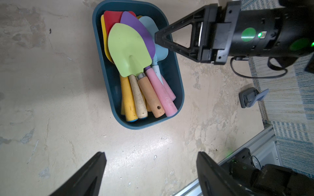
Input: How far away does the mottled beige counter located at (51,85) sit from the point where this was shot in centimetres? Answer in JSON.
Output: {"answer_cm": 21.7}
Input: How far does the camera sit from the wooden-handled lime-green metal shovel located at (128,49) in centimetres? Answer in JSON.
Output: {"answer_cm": 22.0}
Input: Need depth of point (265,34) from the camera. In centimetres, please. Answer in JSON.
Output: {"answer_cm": 13.4}
